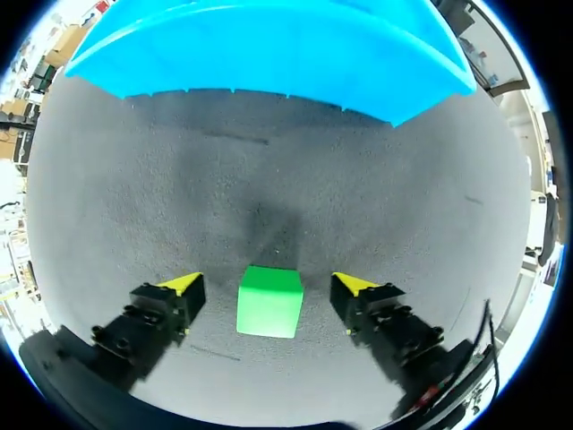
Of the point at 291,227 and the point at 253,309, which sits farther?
the point at 291,227

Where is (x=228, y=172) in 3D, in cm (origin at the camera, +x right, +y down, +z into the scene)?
(-2.5, -2.0, 9.9)

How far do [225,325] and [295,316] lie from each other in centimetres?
5.9

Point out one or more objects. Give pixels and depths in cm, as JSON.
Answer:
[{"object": "green cube", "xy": [268, 302], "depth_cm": 7.4}]

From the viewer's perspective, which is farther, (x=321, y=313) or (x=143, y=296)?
(x=321, y=313)

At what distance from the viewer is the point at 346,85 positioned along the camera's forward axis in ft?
0.241

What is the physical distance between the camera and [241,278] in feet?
0.337

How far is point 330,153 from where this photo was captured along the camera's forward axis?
0.097m

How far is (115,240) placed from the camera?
0.341ft

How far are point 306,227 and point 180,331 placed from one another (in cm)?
8.4

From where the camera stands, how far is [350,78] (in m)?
0.067

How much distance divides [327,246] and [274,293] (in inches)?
1.62

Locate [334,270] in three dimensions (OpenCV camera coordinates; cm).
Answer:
(3.4, 3.5, 10.1)

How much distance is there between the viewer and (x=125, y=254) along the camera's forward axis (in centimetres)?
10.4

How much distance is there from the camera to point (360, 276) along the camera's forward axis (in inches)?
3.96

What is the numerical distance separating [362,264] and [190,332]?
0.419 ft

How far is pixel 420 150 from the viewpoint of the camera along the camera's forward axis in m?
0.094
